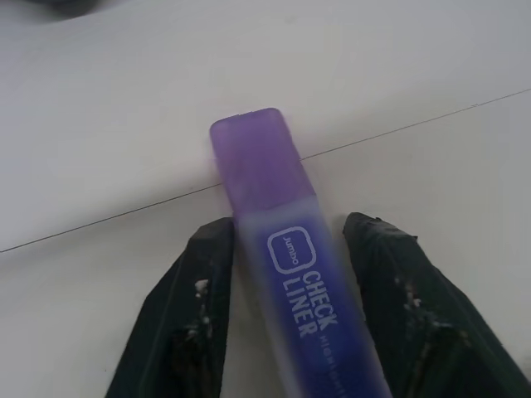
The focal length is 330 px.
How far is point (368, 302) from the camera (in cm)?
8.9
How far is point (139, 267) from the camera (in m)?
0.106
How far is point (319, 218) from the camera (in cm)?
9.7
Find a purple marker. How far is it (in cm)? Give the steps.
Location: (314, 317)
Edges: (253, 273), (334, 248)
Size in pixels = √((334 - 253)² + (273 - 248)²) = 85 px
Real size ≈ 2.4 cm
Distance from the camera = focal length × real size / size in pixels = 330 × 2.4 / 85 = 9.3 cm
